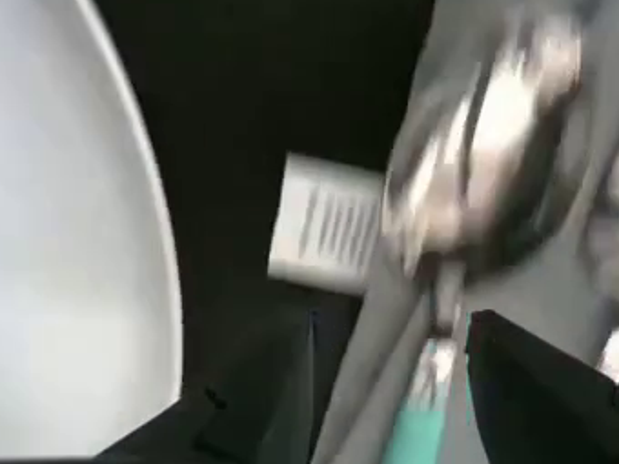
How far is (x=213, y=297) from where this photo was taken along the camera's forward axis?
0.492 ft

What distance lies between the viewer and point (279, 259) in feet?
0.475

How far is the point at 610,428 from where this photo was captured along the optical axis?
0.061 metres

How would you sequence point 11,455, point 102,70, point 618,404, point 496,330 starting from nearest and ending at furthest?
point 618,404, point 496,330, point 102,70, point 11,455

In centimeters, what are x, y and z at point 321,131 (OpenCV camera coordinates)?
(0.3, -2.3, 13.5)

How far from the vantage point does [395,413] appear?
0.495ft

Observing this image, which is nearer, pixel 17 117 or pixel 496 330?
pixel 496 330

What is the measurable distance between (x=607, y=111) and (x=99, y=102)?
0.367ft

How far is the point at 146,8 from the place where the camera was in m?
0.134

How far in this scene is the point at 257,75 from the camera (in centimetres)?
13.4

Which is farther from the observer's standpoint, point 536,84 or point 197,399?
point 536,84

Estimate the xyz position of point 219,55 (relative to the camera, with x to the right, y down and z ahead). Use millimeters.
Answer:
(-20, -39, 134)

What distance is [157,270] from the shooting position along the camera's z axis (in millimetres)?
136

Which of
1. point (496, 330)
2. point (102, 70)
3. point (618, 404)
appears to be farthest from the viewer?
point (102, 70)

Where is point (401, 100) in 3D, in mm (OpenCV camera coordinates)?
(20, -29, 130)

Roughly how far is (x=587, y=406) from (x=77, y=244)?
0.121m

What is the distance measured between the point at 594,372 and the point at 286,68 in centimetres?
9.0

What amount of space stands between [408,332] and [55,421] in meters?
0.101

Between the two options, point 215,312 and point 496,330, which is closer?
point 496,330

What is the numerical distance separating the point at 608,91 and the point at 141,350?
0.124 metres

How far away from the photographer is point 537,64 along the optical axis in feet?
0.394

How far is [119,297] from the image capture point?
0.475ft
